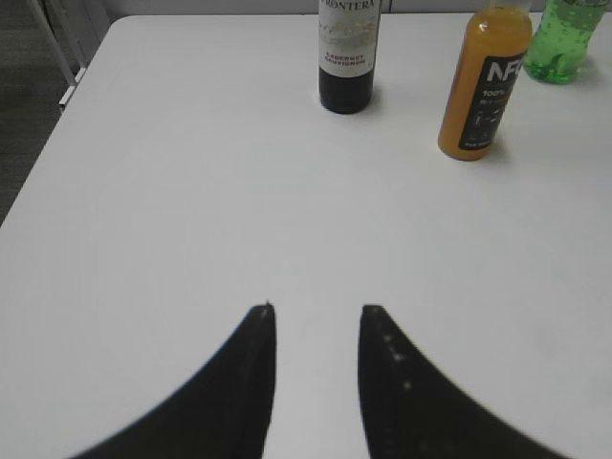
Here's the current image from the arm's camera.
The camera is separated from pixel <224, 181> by 42.1 cm.
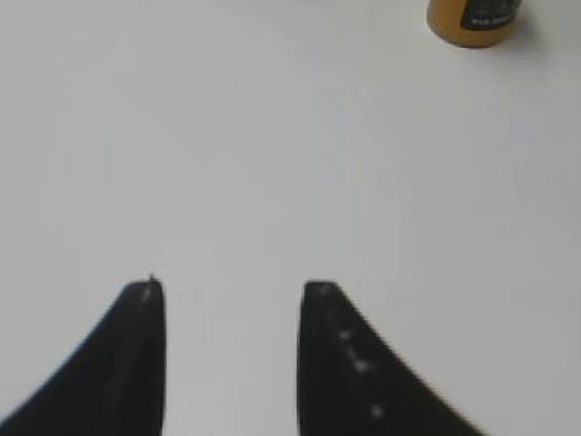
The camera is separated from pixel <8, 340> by 32.0 cm.
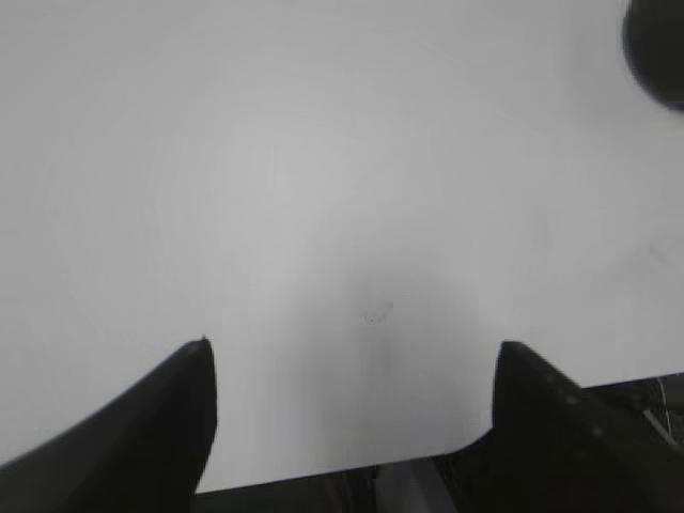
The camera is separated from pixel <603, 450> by 7.6 cm.
